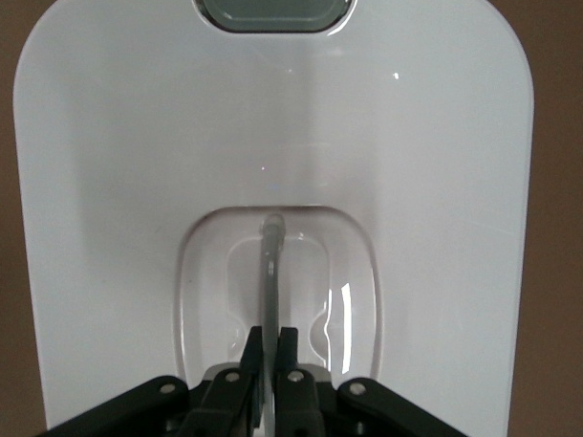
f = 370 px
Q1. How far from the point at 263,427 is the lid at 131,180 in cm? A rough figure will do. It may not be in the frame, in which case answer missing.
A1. 12cm.

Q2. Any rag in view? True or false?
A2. False.

